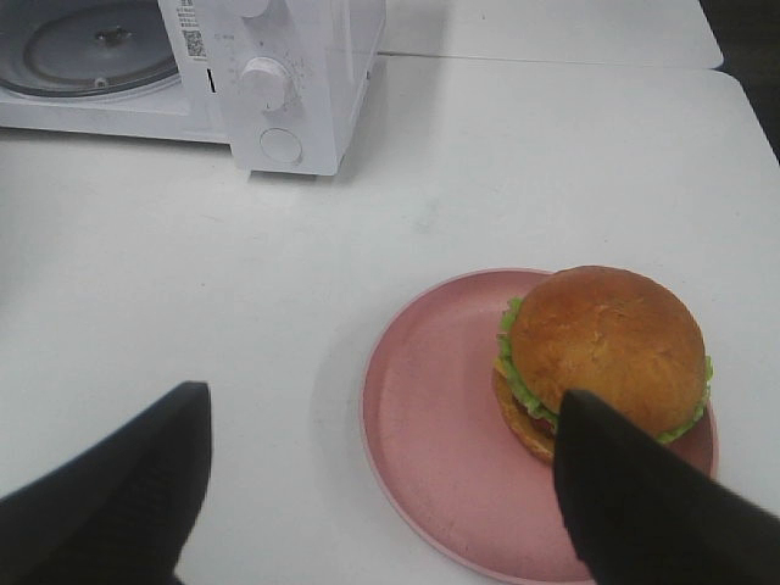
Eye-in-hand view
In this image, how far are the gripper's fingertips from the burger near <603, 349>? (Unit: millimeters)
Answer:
215 millimeters.
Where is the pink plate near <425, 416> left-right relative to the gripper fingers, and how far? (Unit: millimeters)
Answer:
27 millimeters to the right.
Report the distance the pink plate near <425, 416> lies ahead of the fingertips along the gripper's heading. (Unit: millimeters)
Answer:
227 millimeters.
